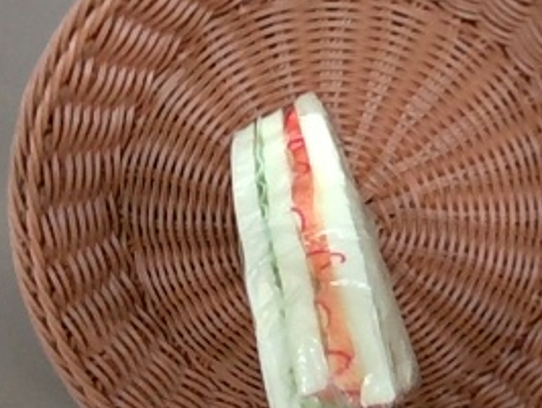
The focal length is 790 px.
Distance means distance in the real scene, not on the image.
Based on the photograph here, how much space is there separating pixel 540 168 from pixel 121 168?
8.04 inches

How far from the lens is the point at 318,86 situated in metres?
0.378

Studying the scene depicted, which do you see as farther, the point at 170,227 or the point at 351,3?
the point at 170,227

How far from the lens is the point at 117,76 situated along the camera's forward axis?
377 millimetres

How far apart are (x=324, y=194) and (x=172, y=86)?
0.356ft

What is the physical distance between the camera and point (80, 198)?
1.266ft

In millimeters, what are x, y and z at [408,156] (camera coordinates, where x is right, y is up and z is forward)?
(66, 23, 375)

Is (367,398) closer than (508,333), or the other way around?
(367,398)

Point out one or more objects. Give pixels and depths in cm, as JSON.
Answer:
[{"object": "basket", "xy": [88, 174], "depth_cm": 38.6}, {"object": "sandwich", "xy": [314, 286], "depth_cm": 30.6}]

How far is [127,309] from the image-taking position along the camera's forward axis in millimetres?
405

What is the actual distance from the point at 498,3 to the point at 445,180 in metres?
0.083

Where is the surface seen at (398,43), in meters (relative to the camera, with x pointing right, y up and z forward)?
(0.060, 0.074, 0.370)

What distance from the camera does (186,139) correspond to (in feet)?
1.290

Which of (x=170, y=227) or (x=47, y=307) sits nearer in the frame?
(x=47, y=307)

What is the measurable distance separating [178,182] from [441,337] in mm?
152

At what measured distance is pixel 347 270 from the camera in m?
0.308

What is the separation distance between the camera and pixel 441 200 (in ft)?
1.230

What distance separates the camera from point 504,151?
1.207 feet
